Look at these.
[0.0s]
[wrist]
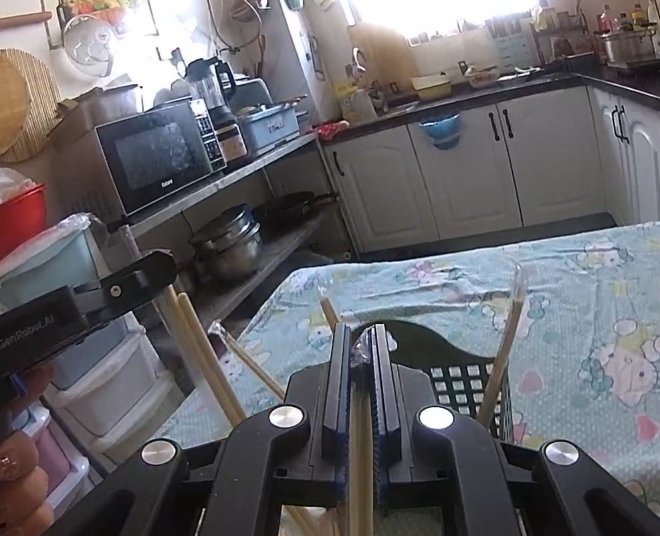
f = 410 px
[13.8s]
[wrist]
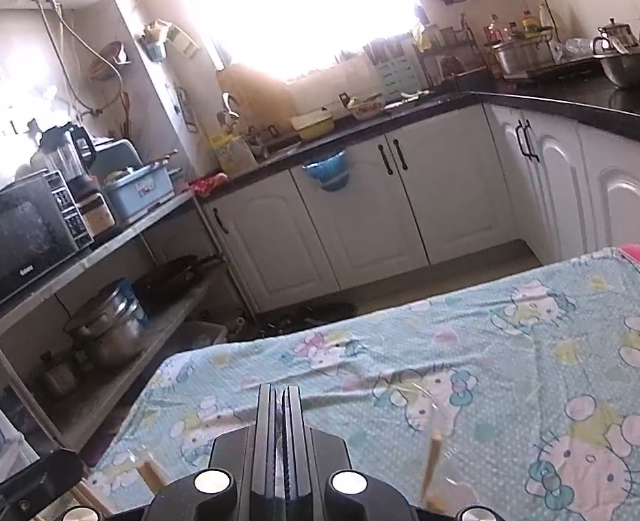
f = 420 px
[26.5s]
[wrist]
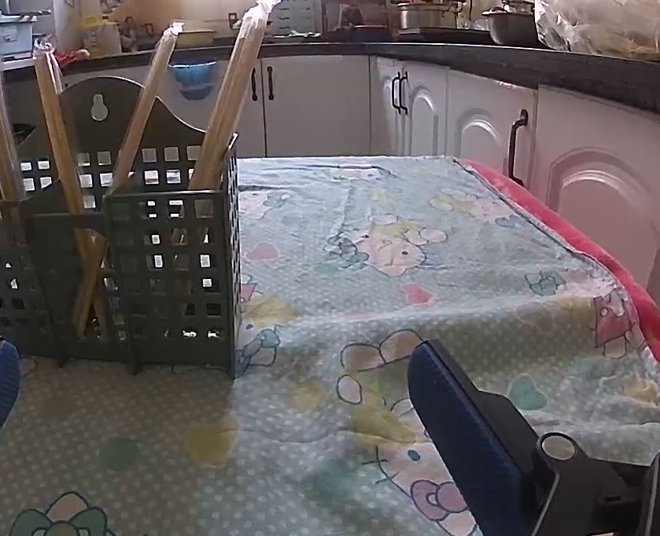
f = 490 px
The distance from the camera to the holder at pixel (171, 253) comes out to 23cm.
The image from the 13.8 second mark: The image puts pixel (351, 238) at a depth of 175cm.
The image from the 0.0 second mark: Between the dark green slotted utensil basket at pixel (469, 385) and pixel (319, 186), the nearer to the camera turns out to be the dark green slotted utensil basket at pixel (469, 385).
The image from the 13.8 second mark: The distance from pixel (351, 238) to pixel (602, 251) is 129cm.
